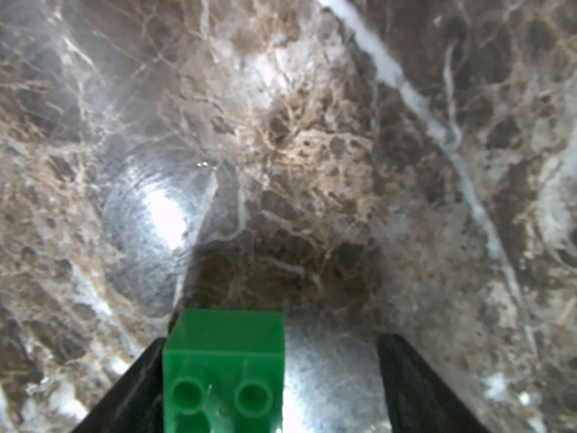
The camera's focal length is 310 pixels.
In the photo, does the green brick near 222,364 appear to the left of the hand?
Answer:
yes
